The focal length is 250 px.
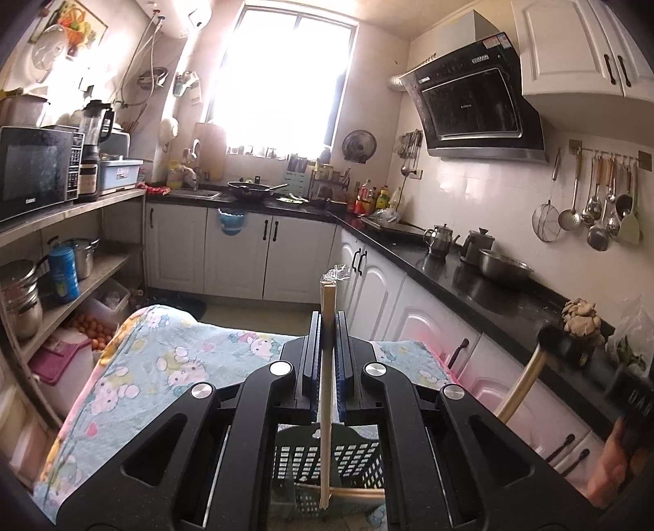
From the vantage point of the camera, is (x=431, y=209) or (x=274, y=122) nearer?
(x=431, y=209)

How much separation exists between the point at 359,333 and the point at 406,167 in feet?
4.48

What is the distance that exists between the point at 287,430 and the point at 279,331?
52.33 inches

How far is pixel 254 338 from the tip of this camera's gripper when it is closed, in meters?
0.48

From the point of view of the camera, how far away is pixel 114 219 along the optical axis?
3.886ft

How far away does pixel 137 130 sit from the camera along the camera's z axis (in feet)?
4.02

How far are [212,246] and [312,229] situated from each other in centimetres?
64.0

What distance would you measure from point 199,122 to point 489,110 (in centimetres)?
195.6

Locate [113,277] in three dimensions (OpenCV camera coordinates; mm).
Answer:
(-1234, 95, 1067)

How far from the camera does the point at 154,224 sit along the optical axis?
1.30 metres

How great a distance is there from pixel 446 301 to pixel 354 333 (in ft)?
2.19

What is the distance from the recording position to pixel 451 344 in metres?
0.61

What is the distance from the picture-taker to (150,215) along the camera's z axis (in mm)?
1264

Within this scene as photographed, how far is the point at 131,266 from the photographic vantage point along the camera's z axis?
1.28 meters

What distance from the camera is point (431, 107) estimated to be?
1.23 meters

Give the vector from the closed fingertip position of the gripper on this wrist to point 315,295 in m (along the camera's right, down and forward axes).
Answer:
(-0.075, 0.210, 1.618)

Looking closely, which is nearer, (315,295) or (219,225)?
(219,225)

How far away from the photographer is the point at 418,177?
67.09 inches

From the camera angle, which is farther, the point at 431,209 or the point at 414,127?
the point at 414,127

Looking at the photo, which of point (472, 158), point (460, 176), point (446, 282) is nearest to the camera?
point (446, 282)

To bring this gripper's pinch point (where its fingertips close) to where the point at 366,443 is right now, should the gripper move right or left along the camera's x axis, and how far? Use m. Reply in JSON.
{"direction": "right", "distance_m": 0.046}

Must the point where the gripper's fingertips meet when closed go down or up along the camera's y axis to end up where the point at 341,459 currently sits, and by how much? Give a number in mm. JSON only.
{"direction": "down", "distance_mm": 205}

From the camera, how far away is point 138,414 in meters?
0.26

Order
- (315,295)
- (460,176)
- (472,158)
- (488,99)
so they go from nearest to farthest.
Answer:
(488,99), (472,158), (460,176), (315,295)

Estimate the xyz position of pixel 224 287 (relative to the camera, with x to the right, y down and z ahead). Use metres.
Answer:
(-0.675, 0.176, 1.572)

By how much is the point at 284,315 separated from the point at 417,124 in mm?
1772

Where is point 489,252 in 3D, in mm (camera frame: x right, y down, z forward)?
(678, -36, 897)
